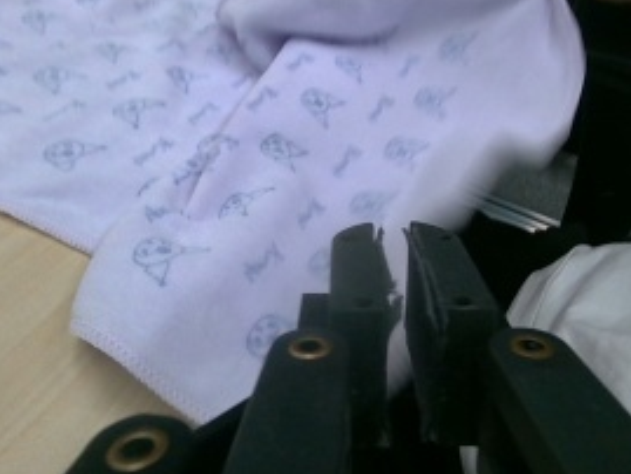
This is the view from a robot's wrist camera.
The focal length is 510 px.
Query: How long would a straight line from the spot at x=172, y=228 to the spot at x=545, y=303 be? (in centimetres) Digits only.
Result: 22.4
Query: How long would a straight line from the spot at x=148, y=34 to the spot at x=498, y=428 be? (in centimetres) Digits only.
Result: 41.1
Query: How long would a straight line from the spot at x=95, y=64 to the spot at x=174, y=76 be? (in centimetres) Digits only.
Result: 5.5
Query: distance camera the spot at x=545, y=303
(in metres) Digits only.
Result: 0.307
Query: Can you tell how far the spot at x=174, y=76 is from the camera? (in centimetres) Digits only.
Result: 36.2
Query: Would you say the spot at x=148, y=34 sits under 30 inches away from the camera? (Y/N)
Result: Y.
